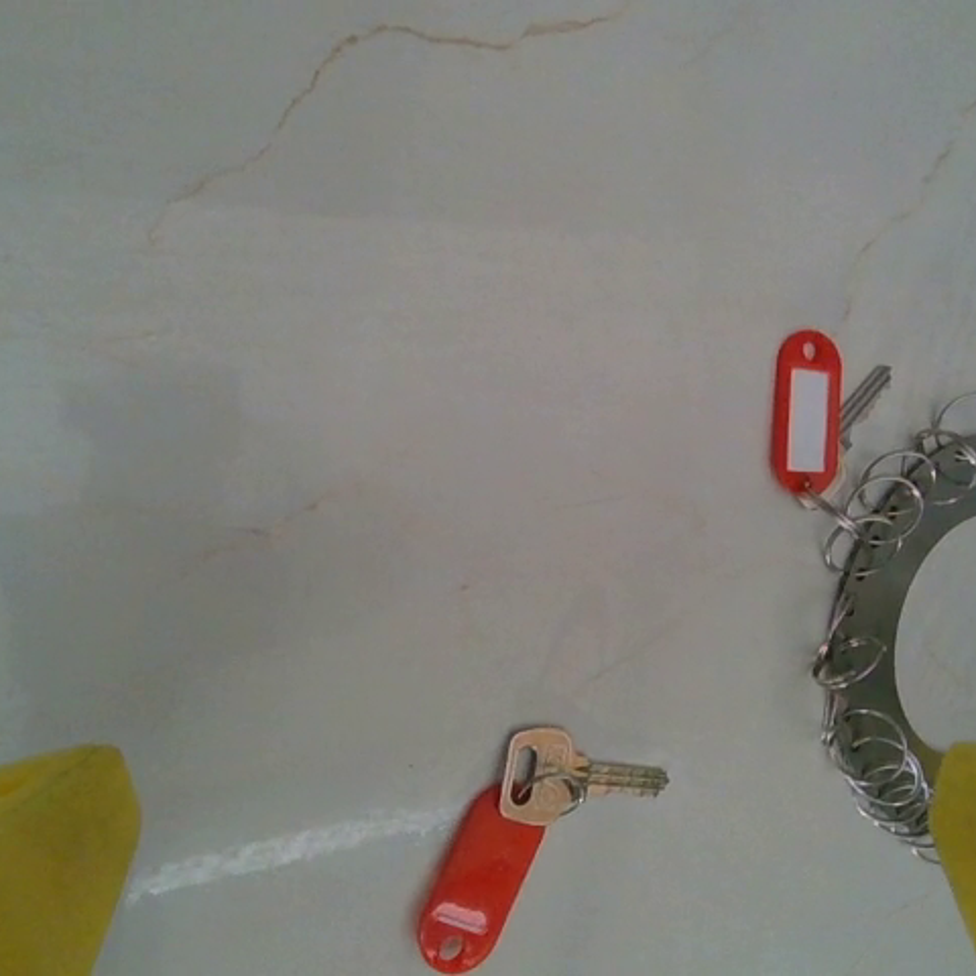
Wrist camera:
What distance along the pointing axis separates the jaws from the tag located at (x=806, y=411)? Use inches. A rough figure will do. Around 6 in
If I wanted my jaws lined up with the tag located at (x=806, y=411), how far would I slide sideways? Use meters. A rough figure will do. Right: 0.08 m
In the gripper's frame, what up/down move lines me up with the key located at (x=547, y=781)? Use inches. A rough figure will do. Down: 3 in
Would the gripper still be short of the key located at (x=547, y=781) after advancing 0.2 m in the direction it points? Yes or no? No
